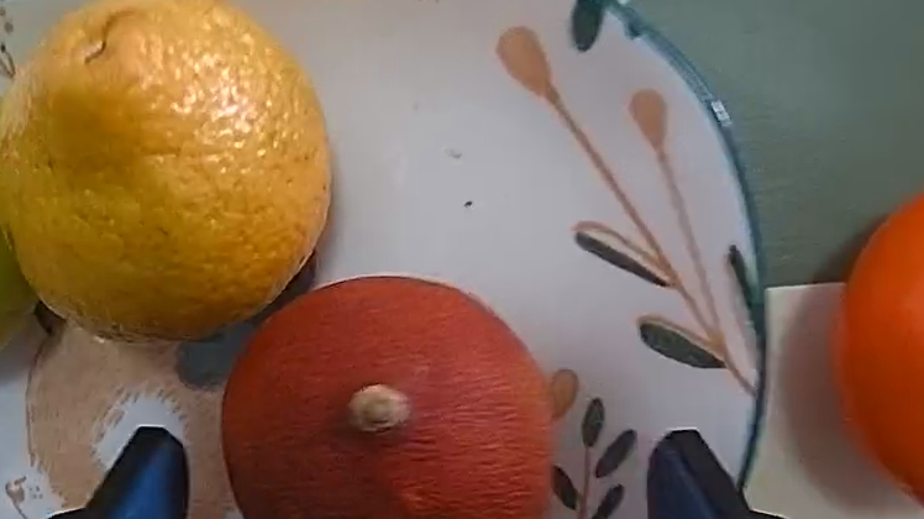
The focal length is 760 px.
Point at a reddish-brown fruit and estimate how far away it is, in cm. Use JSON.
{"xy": [390, 444], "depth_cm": 10.0}
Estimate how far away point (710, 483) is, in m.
0.10
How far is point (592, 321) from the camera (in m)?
0.14
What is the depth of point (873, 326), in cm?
11.1
